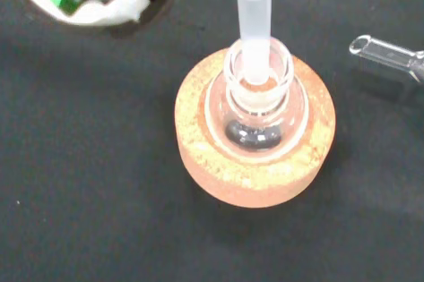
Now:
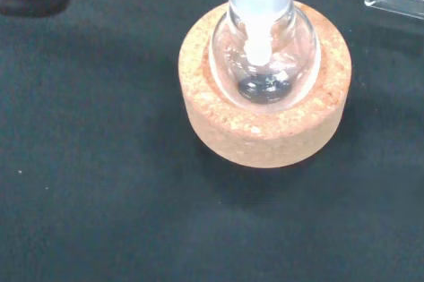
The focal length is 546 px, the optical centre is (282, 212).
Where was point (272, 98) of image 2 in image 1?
[261, 149]
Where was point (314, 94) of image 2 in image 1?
[300, 147]
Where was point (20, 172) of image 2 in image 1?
[18, 203]
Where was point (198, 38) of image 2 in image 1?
[194, 87]
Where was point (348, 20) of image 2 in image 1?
[333, 62]
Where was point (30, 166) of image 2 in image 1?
[28, 197]
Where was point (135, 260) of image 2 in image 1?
out of view
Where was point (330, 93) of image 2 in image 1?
[315, 148]
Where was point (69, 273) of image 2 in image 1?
out of view
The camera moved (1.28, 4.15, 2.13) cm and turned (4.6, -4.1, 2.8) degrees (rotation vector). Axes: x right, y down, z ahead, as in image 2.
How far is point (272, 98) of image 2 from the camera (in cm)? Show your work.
In image 1: (261, 149)
Lens distortion: small
Corrected for the turn = (261, 149) rotated by (-4.6, 4.1, -2.8) degrees = (298, 193)
Shift in y = 193 - 98 = 95 px
Pixels from centre = 193 - 212 = -19 px
Depth = (focal length × move down - pixels from centre × move ahead) / shift = (546 × 4.15 - (-19) × 2.13) / 95 = (2265.9 - (-40.47)) / 95 = 2306.37 / 95 = 24.3 cm
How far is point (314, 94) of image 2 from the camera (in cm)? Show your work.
In image 1: (300, 147)
Lens distortion: small
Corrected for the turn = (300, 147) rotated by (-4.6, 4.1, -2.8) degrees = (337, 189)
Shift in y = 189 - 94 = 95 px
Pixels from centre = 189 - 212 = -23 px
Depth = (focal length × move down - pixels from centre × move ahead) / shift = (546 × 4.15 - (-23) × 2.13) / 95 = (2265.9 - (-48.99)) / 95 = 2314.89 / 95 = 24.4 cm
